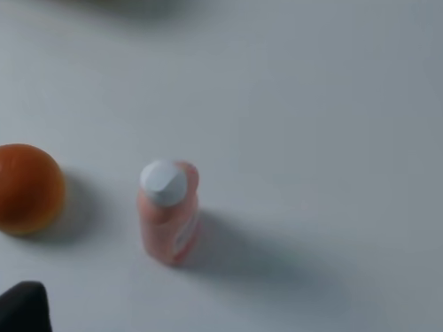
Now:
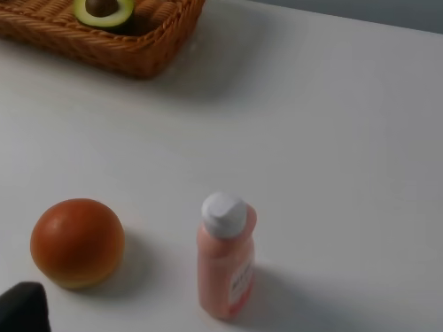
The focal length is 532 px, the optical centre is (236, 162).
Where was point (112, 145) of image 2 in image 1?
[46, 72]
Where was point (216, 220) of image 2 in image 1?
[155, 193]
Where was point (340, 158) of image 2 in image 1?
[288, 90]
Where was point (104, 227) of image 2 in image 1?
[42, 179]
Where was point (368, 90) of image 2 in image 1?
[320, 9]
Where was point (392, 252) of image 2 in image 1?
[332, 191]
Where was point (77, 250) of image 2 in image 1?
[15, 204]
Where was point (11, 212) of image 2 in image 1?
out of view
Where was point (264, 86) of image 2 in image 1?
[211, 1]
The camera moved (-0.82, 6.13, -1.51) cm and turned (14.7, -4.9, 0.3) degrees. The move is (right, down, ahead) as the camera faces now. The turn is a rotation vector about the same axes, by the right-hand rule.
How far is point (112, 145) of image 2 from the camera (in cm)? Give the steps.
Same point in image 1: (46, 72)
Lens distortion: small
With the camera's turn undone = (46, 72) rotated by (-14.7, 4.9, -0.3) degrees = (98, 211)
Parallax in y = 211 - 145 = 66 px
Pixels from centre = 211 - 162 = 49 px
Depth = (focal length * move down - pixels from centre * move ahead) / parallax = (532 * 6.13 - 49 * (-1.51)) / 66 = (3261.16 - (-73.99)) / 66 = 3335.15 / 66 = 50.5 cm
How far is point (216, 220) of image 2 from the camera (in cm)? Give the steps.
Same point in image 1: (155, 193)
Lens distortion: small
With the camera's turn undone = (155, 193) rotated by (-14.7, 4.9, -0.3) degrees = (199, 335)
Parallax in y = 335 - 220 = 115 px
Pixels from centre = 335 - 162 = 173 px
Depth = (focal length * move down - pixels from centre * move ahead) / parallax = (532 * 6.13 - 173 * (-1.51)) / 115 = (3261.16 - (-261.23)) / 115 = 3522.39 / 115 = 30.6 cm
